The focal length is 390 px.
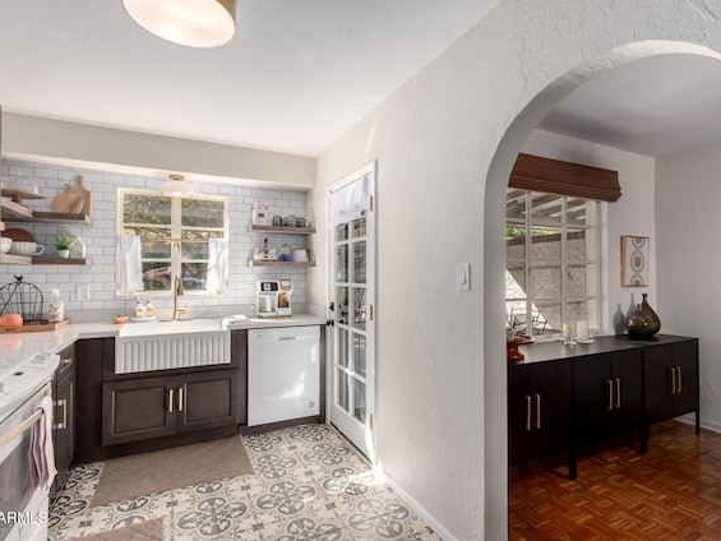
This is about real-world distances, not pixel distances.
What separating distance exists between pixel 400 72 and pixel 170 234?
253cm

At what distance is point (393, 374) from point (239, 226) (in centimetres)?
224

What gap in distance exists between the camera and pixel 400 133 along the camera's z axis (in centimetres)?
238

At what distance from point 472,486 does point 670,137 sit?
10.4 feet

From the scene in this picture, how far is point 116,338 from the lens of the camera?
9.20ft

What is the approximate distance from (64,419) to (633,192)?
4.77 metres

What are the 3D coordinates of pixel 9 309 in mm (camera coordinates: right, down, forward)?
(-2657, 294, 2999)

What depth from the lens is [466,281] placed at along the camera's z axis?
71.2 inches

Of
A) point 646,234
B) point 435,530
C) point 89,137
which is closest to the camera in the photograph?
point 435,530

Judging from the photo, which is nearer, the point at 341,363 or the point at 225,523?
the point at 225,523

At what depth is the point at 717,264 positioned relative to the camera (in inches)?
129

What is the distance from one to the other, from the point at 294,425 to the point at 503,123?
2.92m

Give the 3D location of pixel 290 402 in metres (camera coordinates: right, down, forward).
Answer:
(-0.60, 1.13, 3.36)

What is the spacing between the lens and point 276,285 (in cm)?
372

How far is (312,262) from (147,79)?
6.54ft

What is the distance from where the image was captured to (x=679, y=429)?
3.36 m

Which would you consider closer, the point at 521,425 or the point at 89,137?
the point at 521,425

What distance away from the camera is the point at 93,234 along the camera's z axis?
3313 mm

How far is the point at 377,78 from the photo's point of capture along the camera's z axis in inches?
89.8

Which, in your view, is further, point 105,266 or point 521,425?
point 105,266

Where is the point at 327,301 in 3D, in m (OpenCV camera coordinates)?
(-0.29, 0.28, 3.52)

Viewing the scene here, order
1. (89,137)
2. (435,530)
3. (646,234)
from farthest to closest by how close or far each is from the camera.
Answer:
(646,234)
(89,137)
(435,530)

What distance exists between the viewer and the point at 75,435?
2736 millimetres
